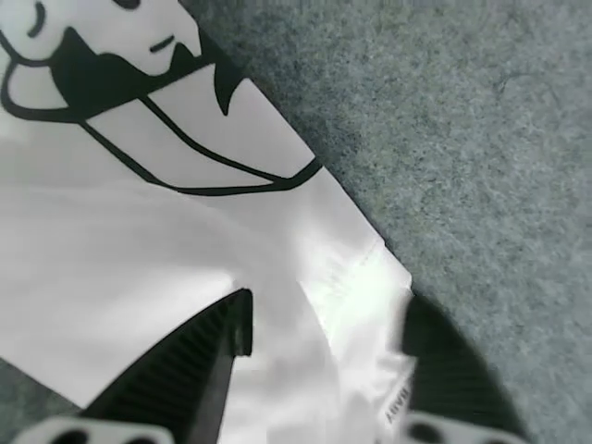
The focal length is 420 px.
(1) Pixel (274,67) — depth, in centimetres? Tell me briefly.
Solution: The camera sees pixel (274,67) at a depth of 16.4 cm.
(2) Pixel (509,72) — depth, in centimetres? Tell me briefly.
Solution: The camera sees pixel (509,72) at a depth of 18.3 cm.
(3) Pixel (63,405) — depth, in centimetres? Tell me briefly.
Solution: The camera sees pixel (63,405) at a depth of 14.2 cm.
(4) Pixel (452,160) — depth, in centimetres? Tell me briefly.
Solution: The camera sees pixel (452,160) at a depth of 17.9 cm.
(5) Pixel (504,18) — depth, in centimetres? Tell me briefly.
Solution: The camera sees pixel (504,18) at a depth of 18.2 cm.
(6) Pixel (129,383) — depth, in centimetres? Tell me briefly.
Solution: The camera sees pixel (129,383) at a depth of 8.4 cm.
